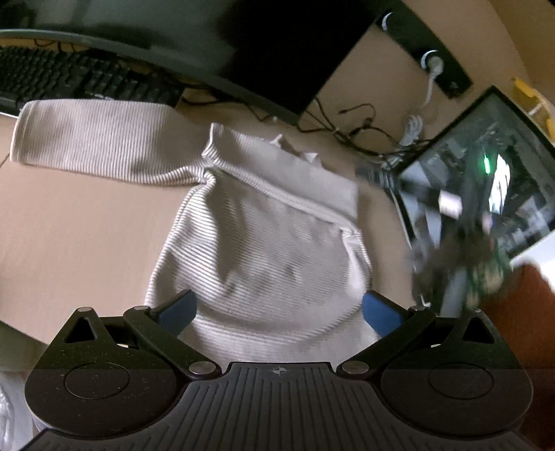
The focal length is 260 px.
Between the surface at x=99, y=312 and the surface at x=346, y=172, how far is it? I need it in centimeters. Digits only.
Answer:
52.0
The surface at x=138, y=180 is how far from the camera? I need it in centimeters. Digits only.
Answer:
27.0
How far is the surface at x=120, y=110 from where the picture was taken? I need it in centimeters. Digits only.
Answer:
24.9
